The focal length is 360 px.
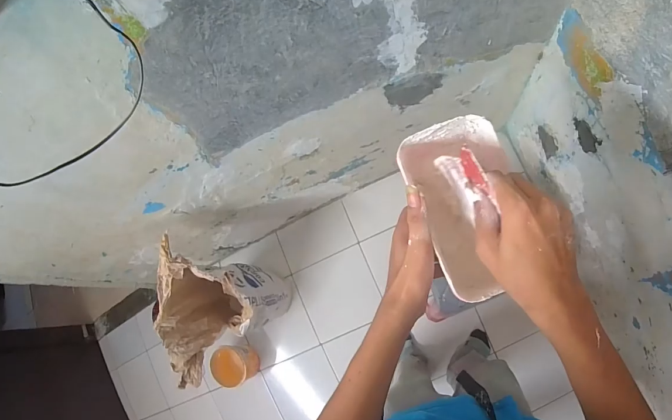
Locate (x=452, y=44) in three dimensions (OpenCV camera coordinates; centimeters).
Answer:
(24.1, -39.2, 74.1)

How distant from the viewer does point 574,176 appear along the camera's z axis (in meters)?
0.934

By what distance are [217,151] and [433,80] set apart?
55.4 cm

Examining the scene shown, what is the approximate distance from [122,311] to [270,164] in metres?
1.339

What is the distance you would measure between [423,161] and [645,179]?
0.614m

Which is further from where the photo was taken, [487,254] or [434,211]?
[434,211]

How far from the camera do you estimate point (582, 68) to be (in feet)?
2.281

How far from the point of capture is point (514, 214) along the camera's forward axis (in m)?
0.253

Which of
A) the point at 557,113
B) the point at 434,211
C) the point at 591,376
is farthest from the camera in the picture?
the point at 557,113

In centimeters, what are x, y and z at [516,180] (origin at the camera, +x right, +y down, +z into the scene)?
(15.1, -3.0, 27.9)

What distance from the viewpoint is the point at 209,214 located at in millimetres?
1083

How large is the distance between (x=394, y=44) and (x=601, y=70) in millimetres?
477

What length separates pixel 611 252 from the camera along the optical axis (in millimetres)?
850

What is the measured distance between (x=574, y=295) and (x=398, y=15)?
1.907 feet

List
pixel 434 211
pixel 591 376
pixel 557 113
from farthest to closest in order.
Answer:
pixel 557 113 > pixel 434 211 > pixel 591 376

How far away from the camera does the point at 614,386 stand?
0.722ft

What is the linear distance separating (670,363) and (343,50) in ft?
3.891

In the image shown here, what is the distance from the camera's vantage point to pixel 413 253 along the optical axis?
344 millimetres

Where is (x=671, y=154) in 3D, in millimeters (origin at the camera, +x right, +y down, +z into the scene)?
(655, -157, 493)

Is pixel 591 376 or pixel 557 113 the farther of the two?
pixel 557 113

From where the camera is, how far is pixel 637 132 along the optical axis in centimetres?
57.8

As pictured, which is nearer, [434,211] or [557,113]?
[434,211]

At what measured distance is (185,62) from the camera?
53.2 cm
